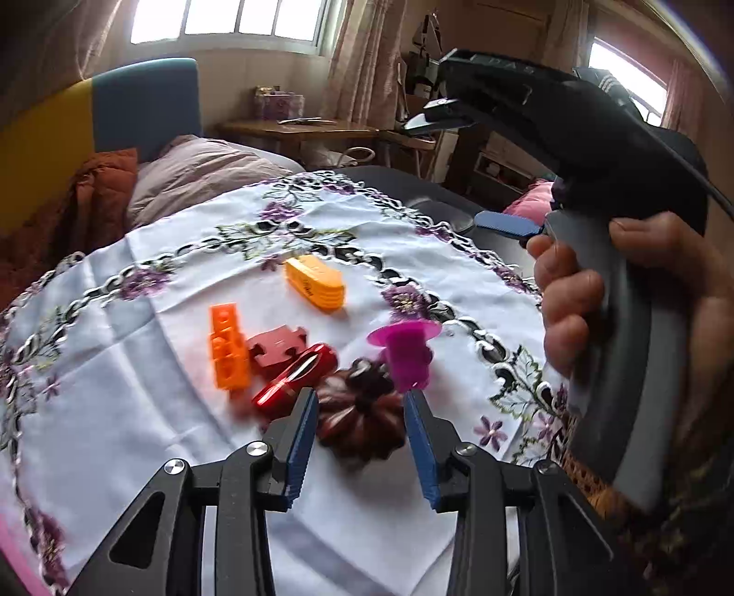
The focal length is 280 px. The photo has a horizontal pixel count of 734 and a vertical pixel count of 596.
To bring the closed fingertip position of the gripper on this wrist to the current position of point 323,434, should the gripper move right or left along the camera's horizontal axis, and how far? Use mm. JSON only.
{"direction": "left", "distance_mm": 21}

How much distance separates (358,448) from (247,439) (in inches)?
2.88

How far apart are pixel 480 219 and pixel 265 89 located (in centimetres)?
137.2

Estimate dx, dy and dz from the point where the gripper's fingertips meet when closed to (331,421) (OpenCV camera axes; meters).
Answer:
(-0.016, 0.021, 0.018)

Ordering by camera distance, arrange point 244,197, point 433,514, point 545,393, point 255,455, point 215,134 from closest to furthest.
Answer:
point 255,455 → point 433,514 → point 545,393 → point 244,197 → point 215,134

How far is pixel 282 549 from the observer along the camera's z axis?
0.114 meters

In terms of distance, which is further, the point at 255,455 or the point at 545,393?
the point at 545,393

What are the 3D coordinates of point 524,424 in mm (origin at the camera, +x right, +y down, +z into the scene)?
(136, 87, 196)

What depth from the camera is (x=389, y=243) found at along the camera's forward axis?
1.182 ft

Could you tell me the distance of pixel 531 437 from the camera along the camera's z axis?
188mm

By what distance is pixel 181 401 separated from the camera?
166mm

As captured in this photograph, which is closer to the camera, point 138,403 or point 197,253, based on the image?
point 138,403

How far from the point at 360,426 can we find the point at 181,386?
135 mm

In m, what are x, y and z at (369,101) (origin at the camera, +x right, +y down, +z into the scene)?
(0.050, -1.246, 1.246)

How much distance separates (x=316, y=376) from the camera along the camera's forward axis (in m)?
0.183

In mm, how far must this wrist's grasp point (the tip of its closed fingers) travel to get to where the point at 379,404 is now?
28

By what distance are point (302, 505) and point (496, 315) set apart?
10.55 inches

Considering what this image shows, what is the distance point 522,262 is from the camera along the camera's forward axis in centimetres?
40.9

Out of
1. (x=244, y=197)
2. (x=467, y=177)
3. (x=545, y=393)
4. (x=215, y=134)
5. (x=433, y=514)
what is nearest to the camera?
(x=433, y=514)

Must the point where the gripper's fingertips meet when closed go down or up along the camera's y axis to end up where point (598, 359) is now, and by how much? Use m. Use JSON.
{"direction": "up", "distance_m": 0.023}

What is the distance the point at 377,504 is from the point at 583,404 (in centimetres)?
13.1

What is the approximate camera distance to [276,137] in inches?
29.54

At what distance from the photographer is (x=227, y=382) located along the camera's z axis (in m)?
0.169

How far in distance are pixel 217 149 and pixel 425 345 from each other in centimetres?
62.8

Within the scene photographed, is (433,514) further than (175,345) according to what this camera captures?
No

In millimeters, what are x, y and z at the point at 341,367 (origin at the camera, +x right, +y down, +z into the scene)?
(-15, 36, 214)

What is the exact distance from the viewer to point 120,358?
6.81 inches
